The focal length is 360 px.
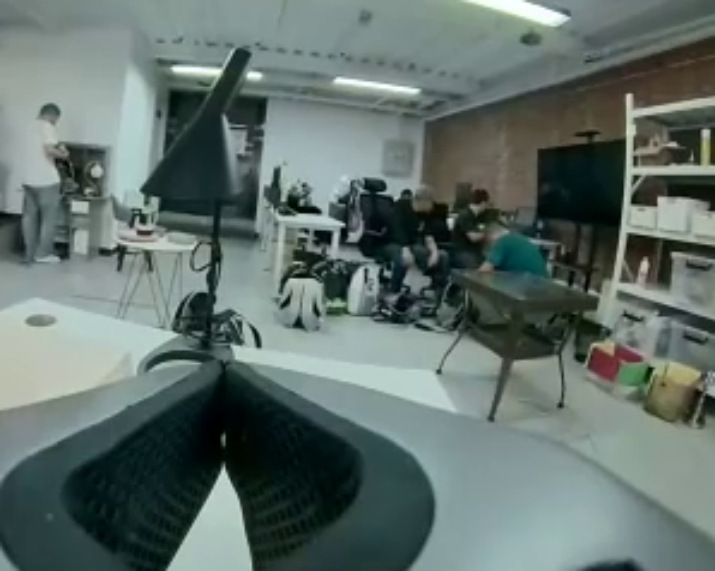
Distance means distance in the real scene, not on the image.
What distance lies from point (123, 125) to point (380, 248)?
3.330 metres

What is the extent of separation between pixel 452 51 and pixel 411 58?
583 millimetres

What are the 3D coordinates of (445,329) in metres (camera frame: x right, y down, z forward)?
(0.769, 0.395, 3.400)

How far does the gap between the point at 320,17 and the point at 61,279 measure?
3.846 metres

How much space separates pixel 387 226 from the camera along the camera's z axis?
394.9 centimetres

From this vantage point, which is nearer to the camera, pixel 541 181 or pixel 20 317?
pixel 20 317

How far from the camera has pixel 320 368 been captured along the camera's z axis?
627 millimetres

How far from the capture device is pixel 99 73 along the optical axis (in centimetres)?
291.7

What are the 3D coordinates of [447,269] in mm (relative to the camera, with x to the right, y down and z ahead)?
(926, -143, 3925)

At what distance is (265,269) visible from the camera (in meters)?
4.261

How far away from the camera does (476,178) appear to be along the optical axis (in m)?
5.535

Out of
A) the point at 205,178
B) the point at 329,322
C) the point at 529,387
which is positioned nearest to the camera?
the point at 205,178

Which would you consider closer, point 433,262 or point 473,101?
point 433,262

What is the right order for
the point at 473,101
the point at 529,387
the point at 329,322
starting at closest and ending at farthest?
the point at 529,387
the point at 329,322
the point at 473,101

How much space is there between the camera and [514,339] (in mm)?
2064

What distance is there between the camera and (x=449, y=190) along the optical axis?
5.987 m

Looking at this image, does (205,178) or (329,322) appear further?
(329,322)

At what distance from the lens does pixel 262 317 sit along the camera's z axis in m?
2.947

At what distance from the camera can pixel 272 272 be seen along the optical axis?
4.196 m

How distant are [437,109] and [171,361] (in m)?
6.153

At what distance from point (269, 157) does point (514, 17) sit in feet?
11.194

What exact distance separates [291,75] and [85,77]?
2.813 m

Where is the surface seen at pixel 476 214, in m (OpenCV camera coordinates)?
(1.320, -0.724, 4.077)
